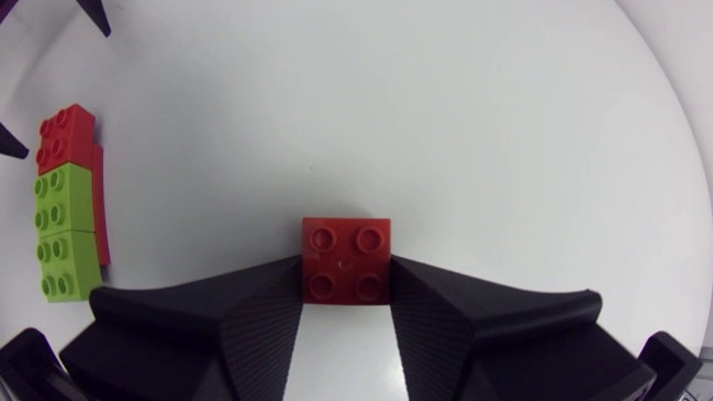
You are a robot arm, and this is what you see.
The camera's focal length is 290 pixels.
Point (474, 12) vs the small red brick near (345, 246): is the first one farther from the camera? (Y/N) Y.
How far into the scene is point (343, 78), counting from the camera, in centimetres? Roughly 13.3 cm.
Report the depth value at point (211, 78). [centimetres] Roughly 12.4 cm.
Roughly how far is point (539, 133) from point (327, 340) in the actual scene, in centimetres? Roughly 16.0 cm.
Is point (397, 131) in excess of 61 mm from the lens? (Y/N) Y.
